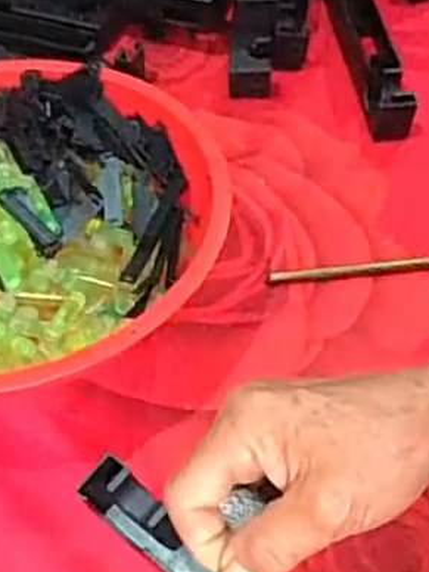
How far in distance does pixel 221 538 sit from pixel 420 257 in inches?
10.47

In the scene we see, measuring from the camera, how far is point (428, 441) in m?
0.289

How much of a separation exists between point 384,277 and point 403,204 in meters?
0.065

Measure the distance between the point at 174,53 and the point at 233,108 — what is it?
79 millimetres

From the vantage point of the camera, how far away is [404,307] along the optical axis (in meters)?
0.491

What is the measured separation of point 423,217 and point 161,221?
0.175 m

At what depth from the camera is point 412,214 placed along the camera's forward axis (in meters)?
0.542

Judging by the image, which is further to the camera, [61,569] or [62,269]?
[62,269]

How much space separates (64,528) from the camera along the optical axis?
1.235 feet

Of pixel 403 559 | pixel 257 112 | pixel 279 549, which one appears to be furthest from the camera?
pixel 257 112

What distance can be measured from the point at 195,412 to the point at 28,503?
0.100m

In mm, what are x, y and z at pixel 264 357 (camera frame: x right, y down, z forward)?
(27, 40, 458)

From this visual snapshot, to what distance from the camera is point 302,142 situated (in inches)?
23.40

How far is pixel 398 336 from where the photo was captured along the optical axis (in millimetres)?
480

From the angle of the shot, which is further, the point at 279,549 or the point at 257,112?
the point at 257,112

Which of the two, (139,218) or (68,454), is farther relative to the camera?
(139,218)

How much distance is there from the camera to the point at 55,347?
0.428 metres

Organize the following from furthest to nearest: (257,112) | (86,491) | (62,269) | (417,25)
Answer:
(417,25) → (257,112) → (62,269) → (86,491)

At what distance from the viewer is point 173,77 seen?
64.9 centimetres

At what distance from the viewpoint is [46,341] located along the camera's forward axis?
0.431 m

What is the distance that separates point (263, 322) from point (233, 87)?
0.714 feet

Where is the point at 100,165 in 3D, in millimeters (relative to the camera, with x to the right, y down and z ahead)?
(-66, -68, 482)

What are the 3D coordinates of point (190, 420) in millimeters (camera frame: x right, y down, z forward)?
(-12, 70, 426)
